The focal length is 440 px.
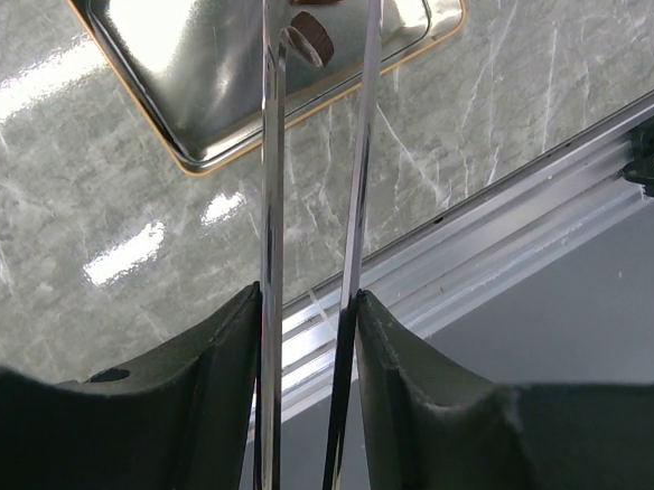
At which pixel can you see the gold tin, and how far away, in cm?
[160,40], 26.1 cm

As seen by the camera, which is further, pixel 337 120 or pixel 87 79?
pixel 337 120

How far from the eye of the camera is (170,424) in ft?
0.205

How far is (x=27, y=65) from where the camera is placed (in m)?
0.251

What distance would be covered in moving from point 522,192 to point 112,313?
1.100ft

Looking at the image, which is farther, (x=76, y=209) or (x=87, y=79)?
(x=76, y=209)

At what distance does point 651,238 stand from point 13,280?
538mm

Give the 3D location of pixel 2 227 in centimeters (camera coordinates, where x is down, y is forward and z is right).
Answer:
(-1.1, 27.7, -20.7)

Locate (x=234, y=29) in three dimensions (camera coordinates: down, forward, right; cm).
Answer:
(-13.3, 26.9, -5.7)

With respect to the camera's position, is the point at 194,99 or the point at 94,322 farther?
the point at 94,322

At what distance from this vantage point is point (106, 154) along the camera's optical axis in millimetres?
278

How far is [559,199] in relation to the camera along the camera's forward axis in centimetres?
37.7

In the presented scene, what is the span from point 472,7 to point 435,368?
11.93 inches

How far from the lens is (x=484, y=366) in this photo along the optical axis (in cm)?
42.1

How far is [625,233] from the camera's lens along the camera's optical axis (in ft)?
1.340

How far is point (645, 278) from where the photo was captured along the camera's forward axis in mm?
435

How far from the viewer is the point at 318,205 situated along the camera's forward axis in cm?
32.5

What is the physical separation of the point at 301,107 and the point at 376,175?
0.076m
